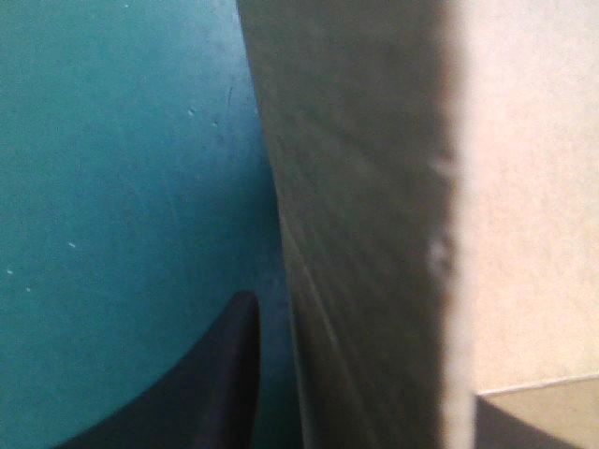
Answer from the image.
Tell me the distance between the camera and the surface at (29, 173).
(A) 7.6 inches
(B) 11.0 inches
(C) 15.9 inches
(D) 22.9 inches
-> A
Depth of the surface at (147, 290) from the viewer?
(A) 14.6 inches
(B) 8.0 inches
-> B
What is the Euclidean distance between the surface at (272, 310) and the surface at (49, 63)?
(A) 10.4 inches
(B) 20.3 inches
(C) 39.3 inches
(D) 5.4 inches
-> D
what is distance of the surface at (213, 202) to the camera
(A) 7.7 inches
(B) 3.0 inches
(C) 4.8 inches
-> A
